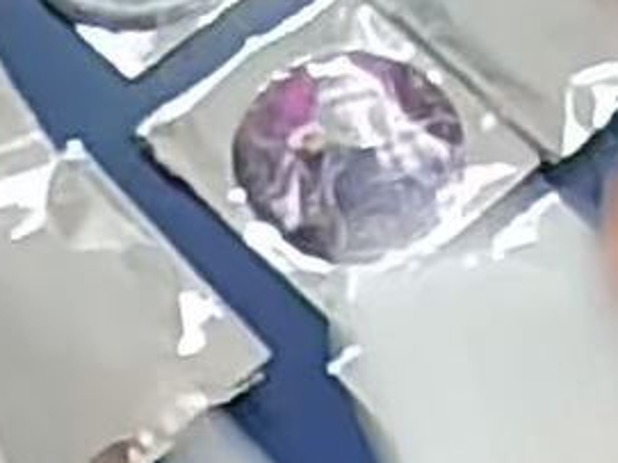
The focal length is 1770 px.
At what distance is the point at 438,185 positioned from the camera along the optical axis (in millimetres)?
575

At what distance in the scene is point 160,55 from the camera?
0.609 meters

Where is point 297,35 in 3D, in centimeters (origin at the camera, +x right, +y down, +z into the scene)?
(-0.4, -6.7, 60.7)

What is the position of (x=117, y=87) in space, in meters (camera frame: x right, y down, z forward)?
(-0.065, -0.049, 0.601)

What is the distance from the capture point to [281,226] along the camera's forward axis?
571mm

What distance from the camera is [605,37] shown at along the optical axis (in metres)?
0.611

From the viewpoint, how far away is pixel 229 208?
577mm

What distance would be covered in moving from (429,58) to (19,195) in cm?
15.0

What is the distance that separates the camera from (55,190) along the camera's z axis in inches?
21.76

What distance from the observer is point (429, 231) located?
57.1 centimetres

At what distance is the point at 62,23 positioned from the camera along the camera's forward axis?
60.9 centimetres

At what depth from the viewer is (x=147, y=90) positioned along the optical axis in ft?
1.974

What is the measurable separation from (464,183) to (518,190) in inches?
0.73

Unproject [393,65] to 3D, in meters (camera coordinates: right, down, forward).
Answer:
(0.029, -0.056, 0.598)
